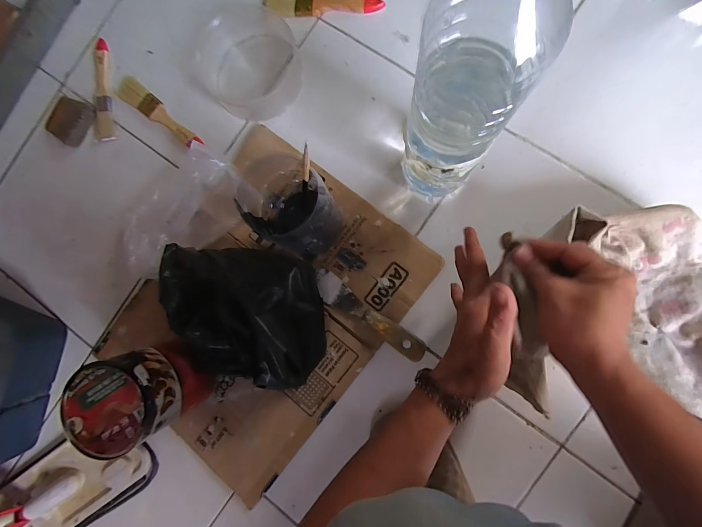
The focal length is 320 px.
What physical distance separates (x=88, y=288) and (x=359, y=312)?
1.497 feet

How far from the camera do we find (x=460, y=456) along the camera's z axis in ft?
1.353

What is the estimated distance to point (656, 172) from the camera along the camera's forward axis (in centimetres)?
40.1

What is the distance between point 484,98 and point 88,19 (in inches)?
27.36

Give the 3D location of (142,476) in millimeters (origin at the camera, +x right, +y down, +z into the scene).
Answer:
(-297, 304, 461)

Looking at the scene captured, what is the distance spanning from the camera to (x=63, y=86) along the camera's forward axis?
55.5 cm

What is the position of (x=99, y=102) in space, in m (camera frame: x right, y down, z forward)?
(-0.410, -0.263, 0.527)

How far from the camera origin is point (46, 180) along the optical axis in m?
0.545

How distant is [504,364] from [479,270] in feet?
0.341

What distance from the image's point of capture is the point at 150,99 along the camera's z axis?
1.672 feet

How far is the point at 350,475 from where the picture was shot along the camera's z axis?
11.33 inches

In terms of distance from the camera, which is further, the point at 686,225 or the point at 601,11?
the point at 601,11

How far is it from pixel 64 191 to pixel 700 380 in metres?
0.941

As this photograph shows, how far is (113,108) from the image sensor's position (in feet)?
1.714

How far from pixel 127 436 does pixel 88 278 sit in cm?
32.0

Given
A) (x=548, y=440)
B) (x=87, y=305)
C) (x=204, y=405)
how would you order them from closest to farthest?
(x=548, y=440) → (x=204, y=405) → (x=87, y=305)

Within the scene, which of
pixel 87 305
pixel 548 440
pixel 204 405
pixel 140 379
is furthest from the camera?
pixel 87 305

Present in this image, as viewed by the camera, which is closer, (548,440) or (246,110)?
(548,440)

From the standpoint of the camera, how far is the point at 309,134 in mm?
464

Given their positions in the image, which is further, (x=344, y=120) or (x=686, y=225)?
(x=344, y=120)

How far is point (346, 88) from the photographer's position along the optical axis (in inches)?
18.57

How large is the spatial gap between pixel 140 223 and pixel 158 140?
0.139m

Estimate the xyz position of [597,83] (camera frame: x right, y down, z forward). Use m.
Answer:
(0.320, -0.233, 0.420)
